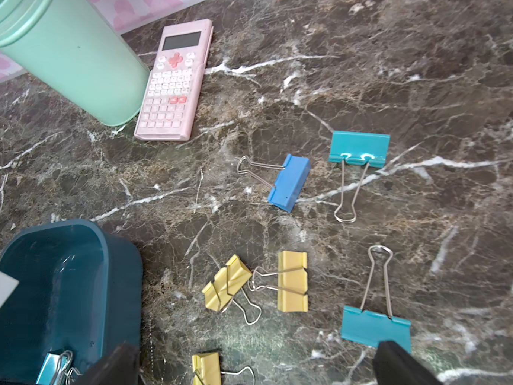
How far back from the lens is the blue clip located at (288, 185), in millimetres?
249mm
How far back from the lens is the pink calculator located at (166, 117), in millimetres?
319mm
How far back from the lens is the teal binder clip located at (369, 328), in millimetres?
204mm
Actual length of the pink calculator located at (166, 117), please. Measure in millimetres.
163mm
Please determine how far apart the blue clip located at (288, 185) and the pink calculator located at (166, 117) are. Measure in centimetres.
18.3cm
